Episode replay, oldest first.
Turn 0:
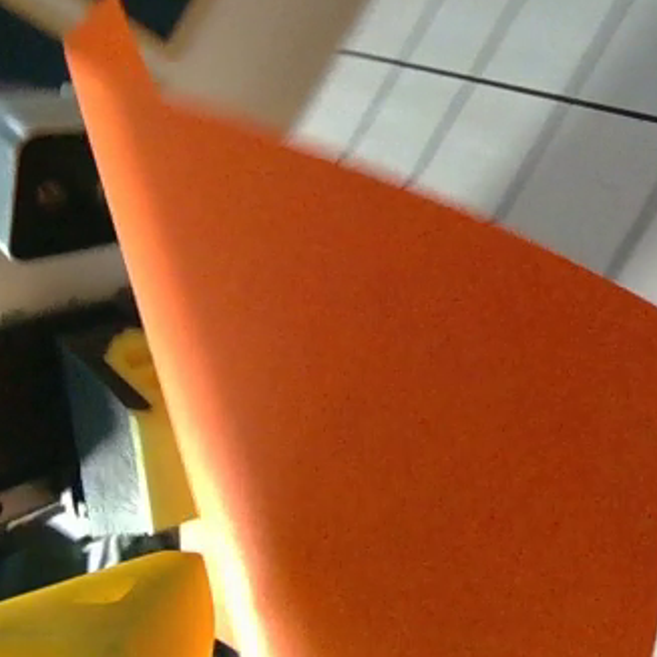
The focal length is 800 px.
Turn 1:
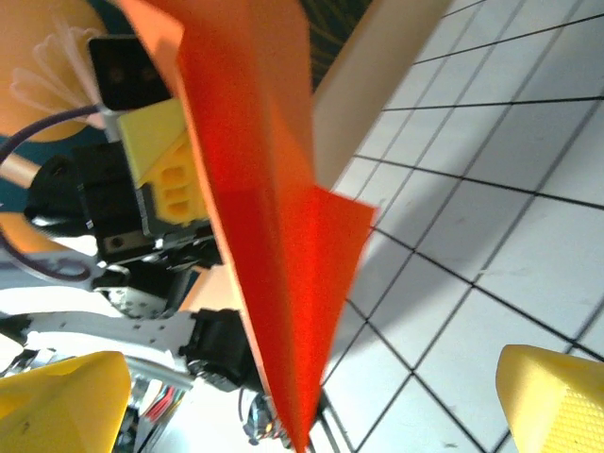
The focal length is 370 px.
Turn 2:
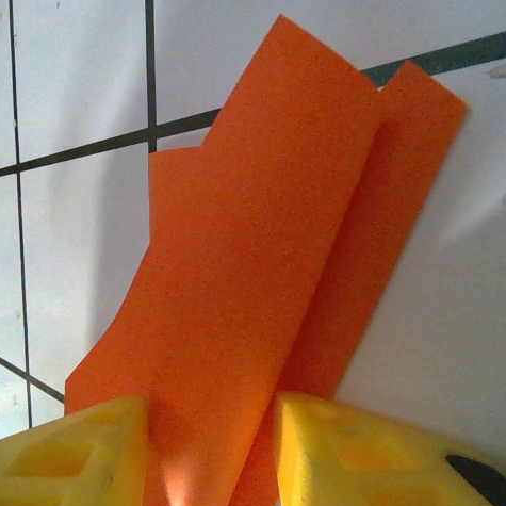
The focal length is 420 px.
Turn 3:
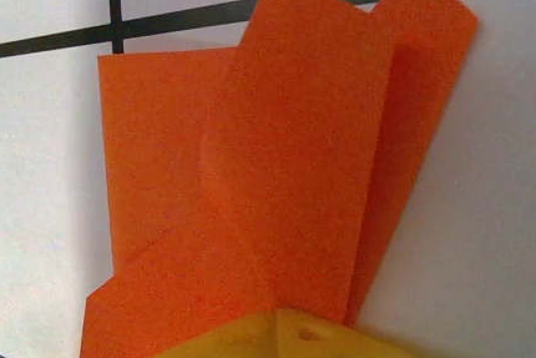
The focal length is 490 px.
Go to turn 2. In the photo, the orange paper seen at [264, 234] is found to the right of the gripper.
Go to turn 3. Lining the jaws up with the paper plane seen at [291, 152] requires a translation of 0.1 inches right and 1.4 inches up.
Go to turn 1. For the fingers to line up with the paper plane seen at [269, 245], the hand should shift 0.5 inches left.
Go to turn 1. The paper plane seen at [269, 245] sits 4.8 inches from the camera.
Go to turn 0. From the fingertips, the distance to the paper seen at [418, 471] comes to 0.6 inches.
